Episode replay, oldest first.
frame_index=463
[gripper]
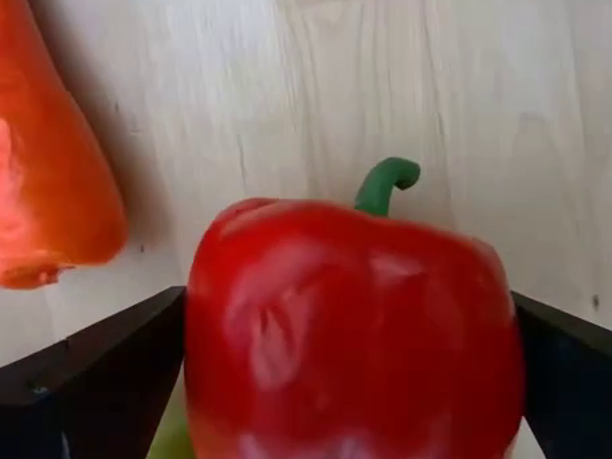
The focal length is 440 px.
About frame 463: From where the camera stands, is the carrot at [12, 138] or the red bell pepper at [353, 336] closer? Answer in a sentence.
Comparing how far the carrot at [12, 138] and the red bell pepper at [353, 336] are from the camera, the nearer is the red bell pepper.

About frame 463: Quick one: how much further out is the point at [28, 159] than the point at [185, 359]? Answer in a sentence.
The point at [28, 159] is more remote from the camera than the point at [185, 359] by 2.1 centimeters.

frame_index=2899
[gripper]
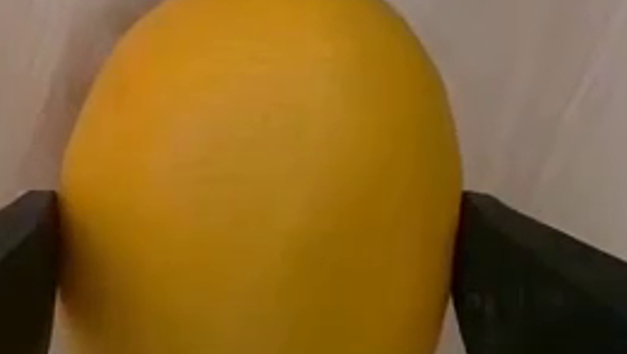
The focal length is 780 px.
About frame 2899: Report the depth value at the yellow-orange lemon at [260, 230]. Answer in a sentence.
The camera depth at the yellow-orange lemon at [260, 230] is 9.3 centimeters.

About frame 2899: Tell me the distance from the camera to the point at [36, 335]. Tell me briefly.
The camera depth at the point at [36, 335] is 9.1 centimeters.

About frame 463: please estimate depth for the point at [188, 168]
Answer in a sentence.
Judging by eye, the point at [188, 168] is 14.1 centimeters from the camera.

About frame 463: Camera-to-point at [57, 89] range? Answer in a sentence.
Looking through the camera, the point at [57, 89] is about 12.0 centimeters away.

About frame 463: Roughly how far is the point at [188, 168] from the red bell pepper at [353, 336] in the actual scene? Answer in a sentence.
The segment joining the point at [188, 168] and the red bell pepper at [353, 336] has a length of 9.1 centimeters.

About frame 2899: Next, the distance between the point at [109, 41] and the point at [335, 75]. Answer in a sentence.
The estimated distance from the point at [335, 75] to the point at [109, 41] is 4.7 centimeters.

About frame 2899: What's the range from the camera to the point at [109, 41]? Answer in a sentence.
The camera is separated from the point at [109, 41] by 12.4 centimeters.

